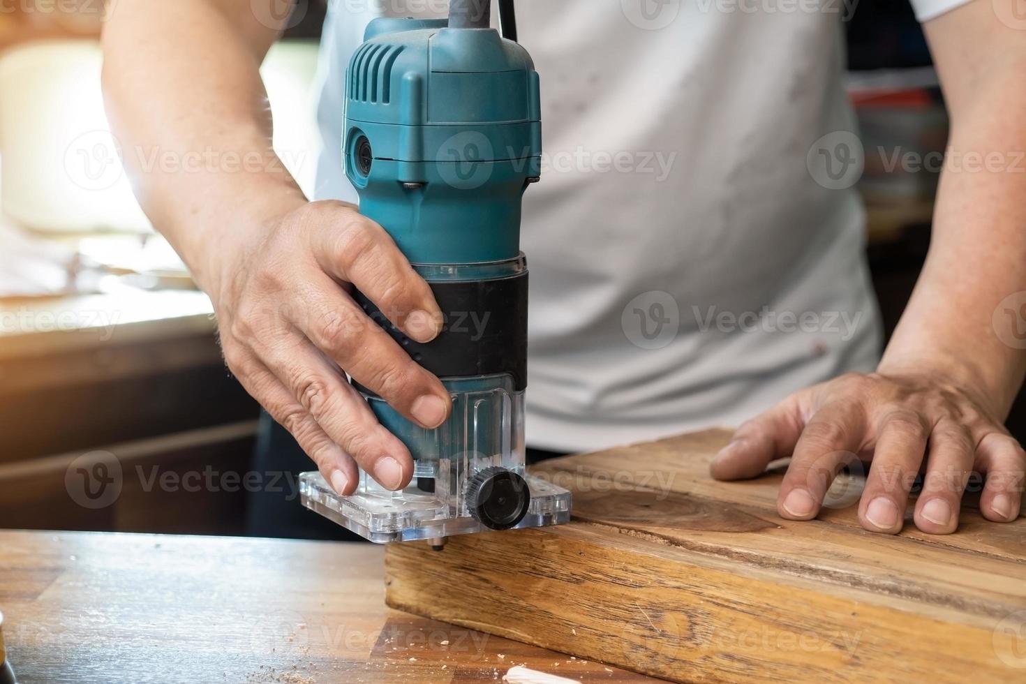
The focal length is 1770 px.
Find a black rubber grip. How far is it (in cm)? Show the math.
Pixel: (471, 329)
Edge pixels: (364, 310), (526, 329)
Size in pixels = √((526 - 364)² + (329 - 310)²) = 163 px
Physical size ≈ 7.0 cm
Depth = focal length · physical size / size in pixels = 1770 · 7.0 / 163 = 76.0 cm
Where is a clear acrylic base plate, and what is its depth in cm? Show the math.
Pixel: (419, 511)
Edge pixels: (301, 502), (569, 514)
Size in pixels = √((569 - 301)² + (514 - 502)²) = 268 px
Physical size ≈ 11.8 cm
Depth = focal length · physical size / size in pixels = 1770 · 11.8 / 268 = 77.9 cm
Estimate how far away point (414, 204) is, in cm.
74.4
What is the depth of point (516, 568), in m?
0.818
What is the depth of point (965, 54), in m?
0.991
